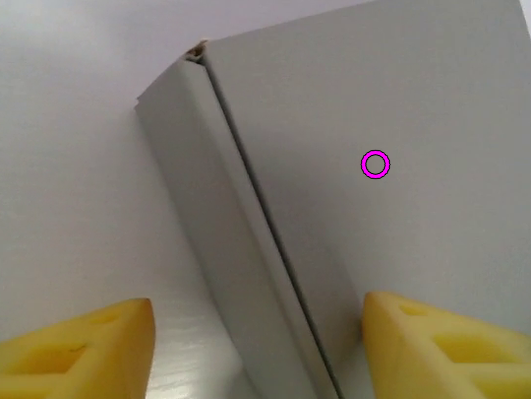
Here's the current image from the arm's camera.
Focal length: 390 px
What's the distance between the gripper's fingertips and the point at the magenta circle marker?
It's 5.1 cm.
